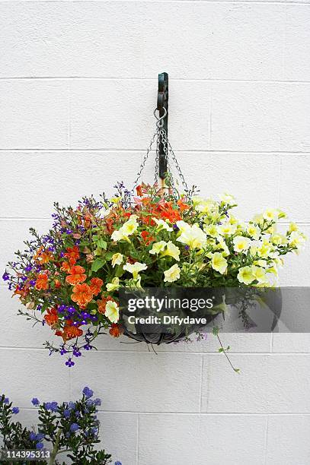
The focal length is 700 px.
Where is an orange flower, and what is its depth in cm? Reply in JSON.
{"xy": [69, 332], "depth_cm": 185.0}
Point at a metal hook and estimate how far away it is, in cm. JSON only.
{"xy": [163, 121], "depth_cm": 215.7}
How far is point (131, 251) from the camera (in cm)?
177.6
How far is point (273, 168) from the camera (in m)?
2.210
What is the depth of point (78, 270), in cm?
179.1
